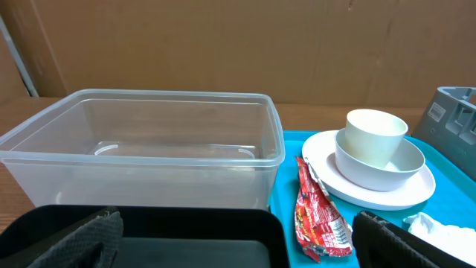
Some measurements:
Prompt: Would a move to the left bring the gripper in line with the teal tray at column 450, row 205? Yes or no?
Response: No

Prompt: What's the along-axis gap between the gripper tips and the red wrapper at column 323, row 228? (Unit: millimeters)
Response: Roughly 132 millimeters ahead of the tips.

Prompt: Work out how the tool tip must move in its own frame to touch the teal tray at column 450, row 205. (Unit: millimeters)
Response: Measured from the fingertips in the gripper's frame, the teal tray at column 450, row 205 lies 290 millimeters to the right, 158 millimeters down and 181 millimeters forward.

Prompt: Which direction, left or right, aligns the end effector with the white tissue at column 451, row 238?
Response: My answer: right.

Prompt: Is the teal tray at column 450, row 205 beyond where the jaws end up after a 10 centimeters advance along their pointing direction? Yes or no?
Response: Yes

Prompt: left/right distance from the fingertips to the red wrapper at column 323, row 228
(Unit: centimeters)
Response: That's 9.8 centimeters to the right.

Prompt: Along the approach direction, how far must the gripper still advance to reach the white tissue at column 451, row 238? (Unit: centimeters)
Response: The white tissue at column 451, row 238: 10.1 centimeters.

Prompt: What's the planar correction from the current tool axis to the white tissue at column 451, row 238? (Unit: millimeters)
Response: Go 216 millimeters to the right and 128 millimeters down.

